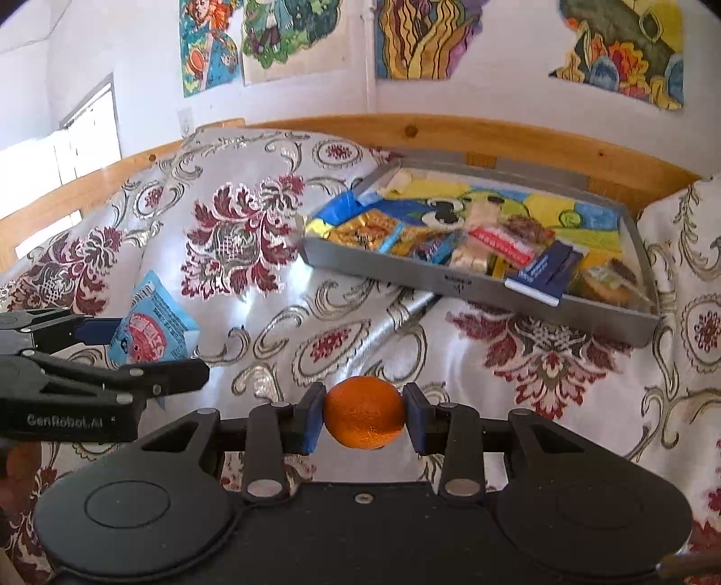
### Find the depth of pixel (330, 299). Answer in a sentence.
Relative to the camera, pixel (330, 299) sits at a depth of 0.354 metres.

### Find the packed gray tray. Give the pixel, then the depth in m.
(451, 281), 0.283 metres

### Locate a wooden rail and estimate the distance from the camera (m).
(496, 131), 0.407 metres

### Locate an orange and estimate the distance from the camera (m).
(364, 420), 0.123 metres

